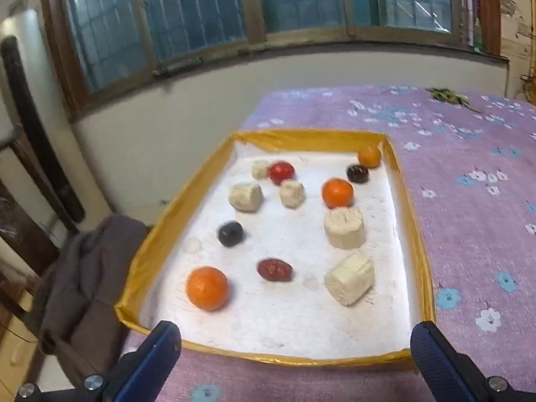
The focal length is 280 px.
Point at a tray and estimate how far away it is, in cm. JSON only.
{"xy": [295, 323], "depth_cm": 20.4}
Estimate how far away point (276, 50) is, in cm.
112.6
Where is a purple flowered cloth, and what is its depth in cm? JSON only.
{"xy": [534, 251], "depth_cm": 21.7}
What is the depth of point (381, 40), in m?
1.05
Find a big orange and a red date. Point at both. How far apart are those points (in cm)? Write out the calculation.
Big orange: at (207, 284), depth ≈ 20.2 cm
Red date: at (275, 270), depth ≈ 22.6 cm
Gap across the image ≈ 5.1 cm
Depth gap = 22.6 - 20.2 = 2.4 cm
Straight-line distance = √(gap across the image² + depth gap²) = √(5.1² + 2.4²) = 5.6 cm
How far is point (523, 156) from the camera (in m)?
0.35
